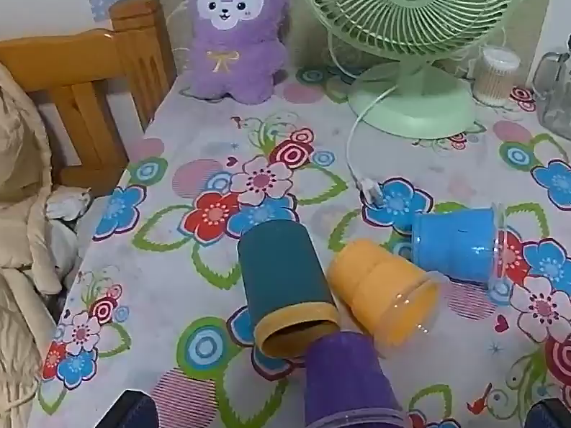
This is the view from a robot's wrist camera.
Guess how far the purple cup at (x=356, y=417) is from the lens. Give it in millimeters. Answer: About 256 millimeters.
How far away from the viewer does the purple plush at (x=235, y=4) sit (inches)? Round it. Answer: About 19 inches.
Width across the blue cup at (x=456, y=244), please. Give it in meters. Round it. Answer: About 0.07 meters.
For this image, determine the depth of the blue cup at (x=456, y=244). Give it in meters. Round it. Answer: About 0.36 meters.
